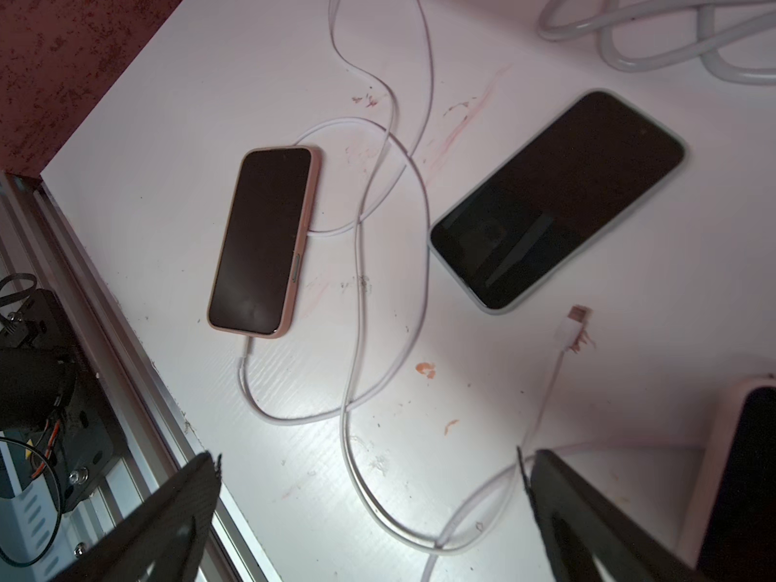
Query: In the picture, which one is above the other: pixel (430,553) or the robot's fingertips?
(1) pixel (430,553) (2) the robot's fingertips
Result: (2)
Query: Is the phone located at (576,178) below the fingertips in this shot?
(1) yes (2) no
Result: (2)
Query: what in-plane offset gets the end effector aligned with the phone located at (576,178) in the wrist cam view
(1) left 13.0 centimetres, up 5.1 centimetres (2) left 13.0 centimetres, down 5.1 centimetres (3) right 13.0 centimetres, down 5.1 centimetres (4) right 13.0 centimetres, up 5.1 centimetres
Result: (4)
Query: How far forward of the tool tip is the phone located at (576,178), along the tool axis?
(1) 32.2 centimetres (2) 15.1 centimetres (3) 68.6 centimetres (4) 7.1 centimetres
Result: (2)
